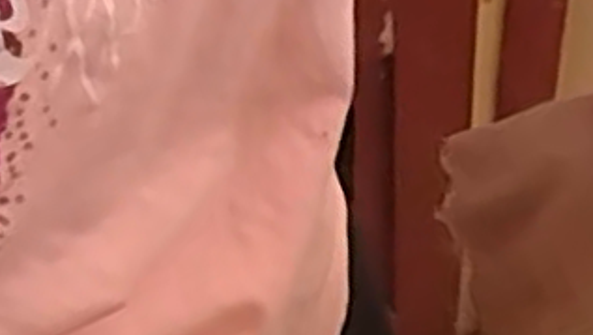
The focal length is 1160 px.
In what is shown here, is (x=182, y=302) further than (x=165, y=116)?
Yes

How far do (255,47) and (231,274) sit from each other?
0.079m

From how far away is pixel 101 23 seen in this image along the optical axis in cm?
26.3

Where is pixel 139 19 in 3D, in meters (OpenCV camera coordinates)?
(-0.037, -0.035, 0.276)

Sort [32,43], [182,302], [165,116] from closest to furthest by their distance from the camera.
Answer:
[32,43]
[165,116]
[182,302]

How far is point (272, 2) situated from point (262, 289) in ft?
0.326

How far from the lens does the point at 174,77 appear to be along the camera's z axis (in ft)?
1.015

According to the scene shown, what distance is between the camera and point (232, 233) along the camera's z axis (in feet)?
1.240

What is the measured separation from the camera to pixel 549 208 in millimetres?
380

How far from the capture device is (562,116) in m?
0.388

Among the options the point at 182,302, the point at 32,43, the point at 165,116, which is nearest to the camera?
the point at 32,43

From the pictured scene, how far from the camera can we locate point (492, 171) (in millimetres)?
405

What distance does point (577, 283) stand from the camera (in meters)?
0.370

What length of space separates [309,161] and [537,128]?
0.079 meters

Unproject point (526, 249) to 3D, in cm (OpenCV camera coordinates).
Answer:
(7.8, 2.8, 39.3)

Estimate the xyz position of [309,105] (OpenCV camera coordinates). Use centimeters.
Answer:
(0.4, -2.0, 37.9)

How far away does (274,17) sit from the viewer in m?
0.336

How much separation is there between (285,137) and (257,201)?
23 millimetres

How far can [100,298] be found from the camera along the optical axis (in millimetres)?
329

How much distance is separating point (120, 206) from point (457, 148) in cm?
14.2

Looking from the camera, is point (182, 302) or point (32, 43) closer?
point (32, 43)
